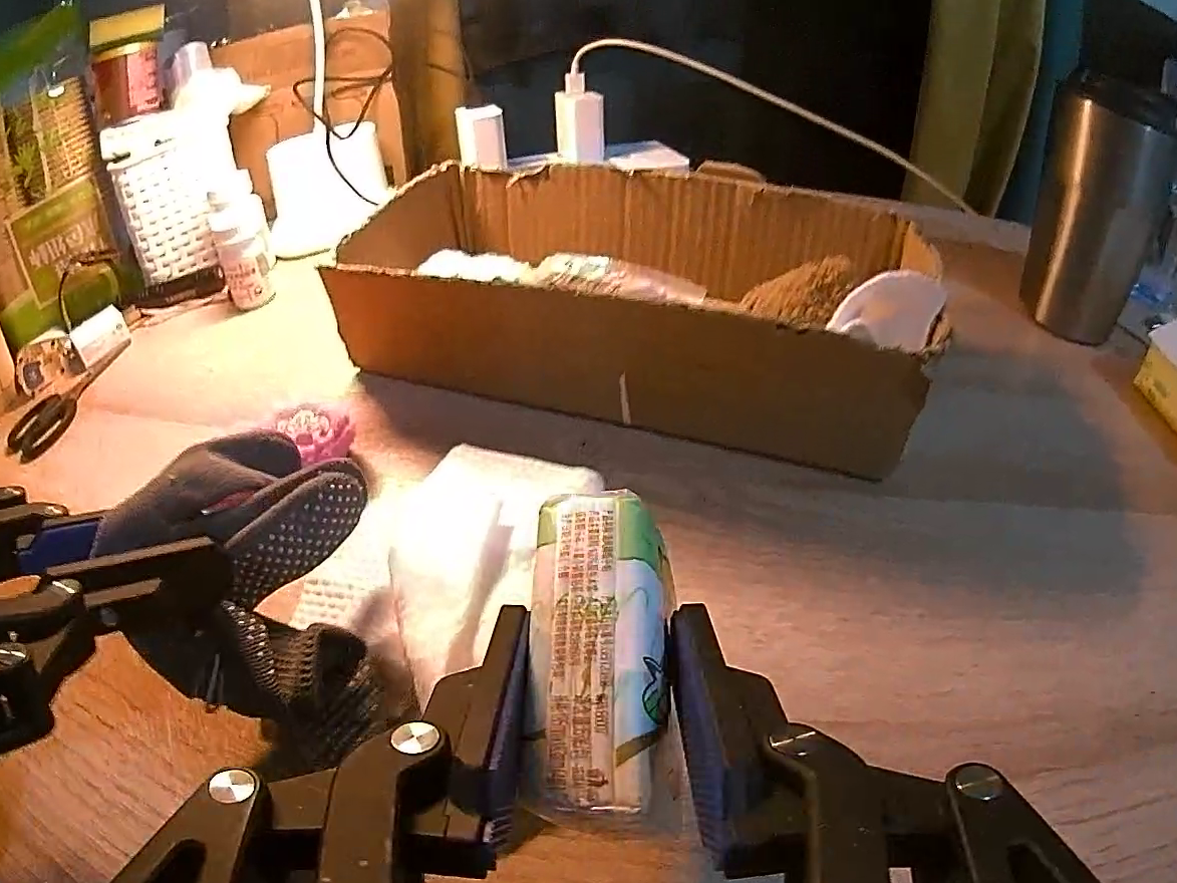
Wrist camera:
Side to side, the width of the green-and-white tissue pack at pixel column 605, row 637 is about 2.5 cm.
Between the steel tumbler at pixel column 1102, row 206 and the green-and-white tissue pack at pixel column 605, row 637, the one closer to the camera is the green-and-white tissue pack.
